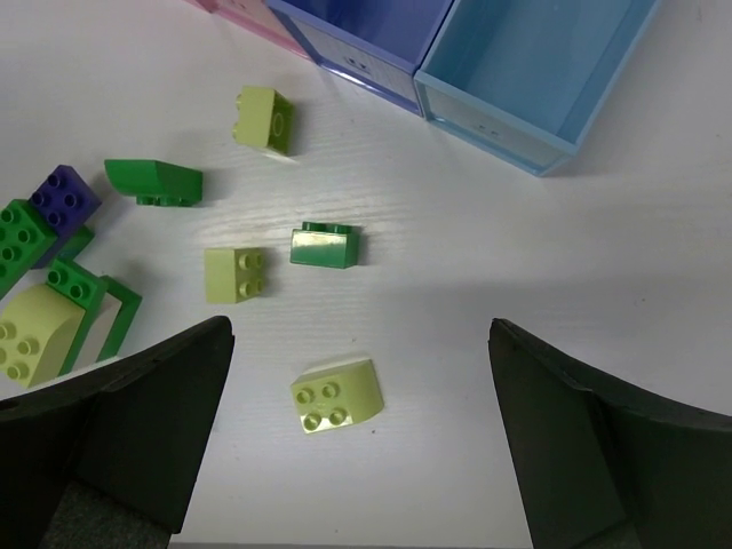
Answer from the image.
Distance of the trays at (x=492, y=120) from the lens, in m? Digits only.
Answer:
0.19
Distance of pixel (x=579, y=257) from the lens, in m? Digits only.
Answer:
0.25
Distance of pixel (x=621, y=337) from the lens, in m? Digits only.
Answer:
0.25
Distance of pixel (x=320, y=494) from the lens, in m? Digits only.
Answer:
0.29
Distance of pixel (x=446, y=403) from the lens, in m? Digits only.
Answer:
0.27
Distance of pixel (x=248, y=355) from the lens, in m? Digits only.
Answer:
0.29
